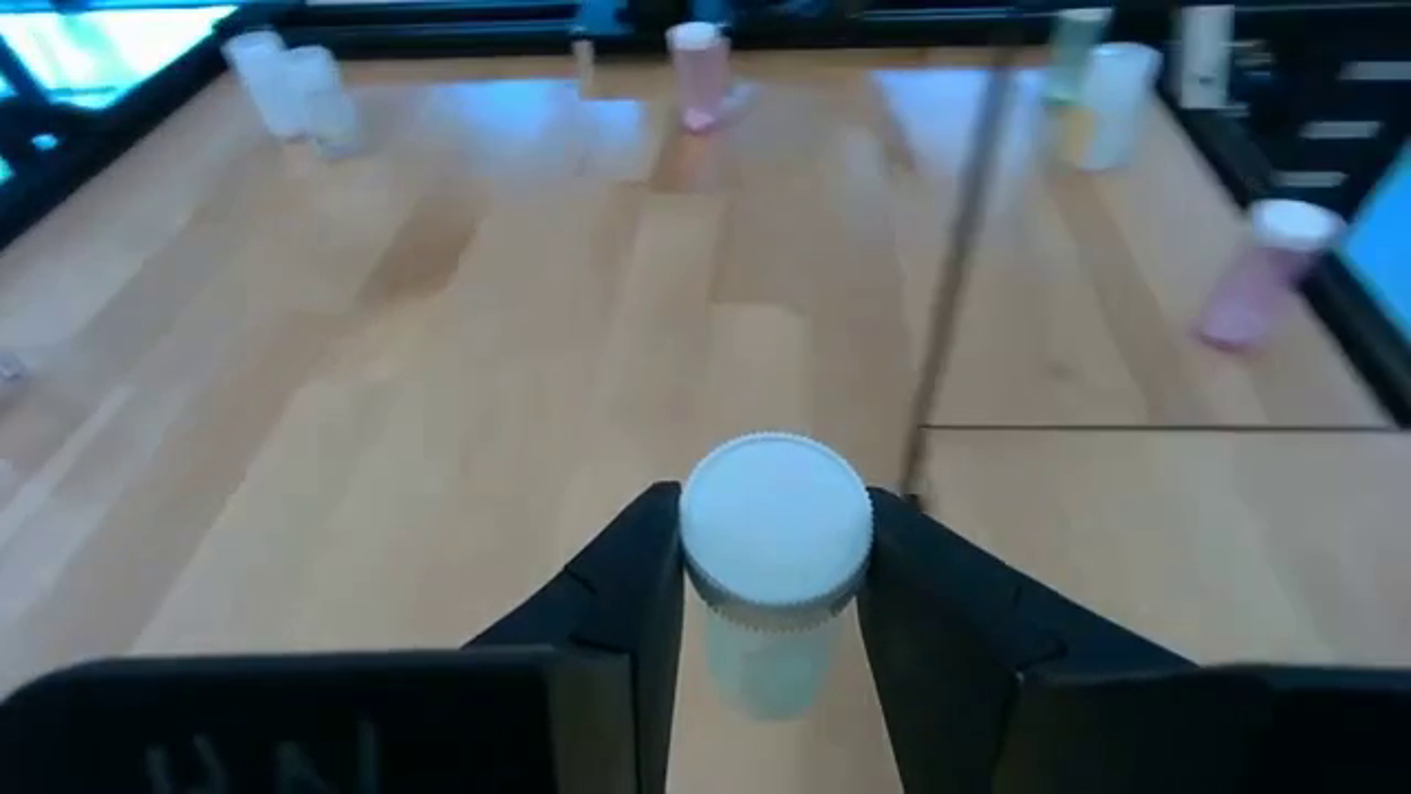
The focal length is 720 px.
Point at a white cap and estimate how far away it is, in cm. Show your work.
Pixel: (777, 503)
Edge pixels: (776, 433), (776, 623)
Span in the image = 623 − 433 = 190 px
True span ≈ 2.7 cm
Depth = focal length × true span ÷ span in the image = 720 × 2.7 ÷ 190 = 10.2 cm
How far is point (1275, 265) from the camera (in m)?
0.283
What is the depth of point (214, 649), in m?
0.248
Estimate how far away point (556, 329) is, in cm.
35.1
